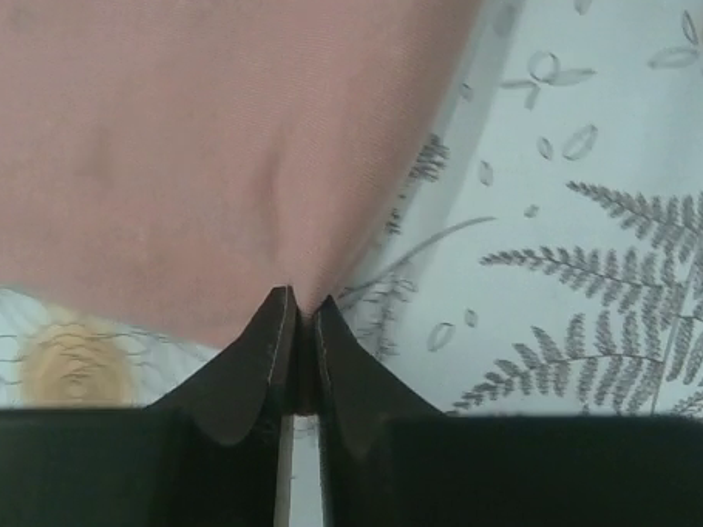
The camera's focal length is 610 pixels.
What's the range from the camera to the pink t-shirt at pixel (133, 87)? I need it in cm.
16.1cm

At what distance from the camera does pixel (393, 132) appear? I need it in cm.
14.9cm

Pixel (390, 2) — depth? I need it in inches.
5.7in

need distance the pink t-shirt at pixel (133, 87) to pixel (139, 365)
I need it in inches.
3.2in

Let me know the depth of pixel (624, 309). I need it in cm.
15.8cm

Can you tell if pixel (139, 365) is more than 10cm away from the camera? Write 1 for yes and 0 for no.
1

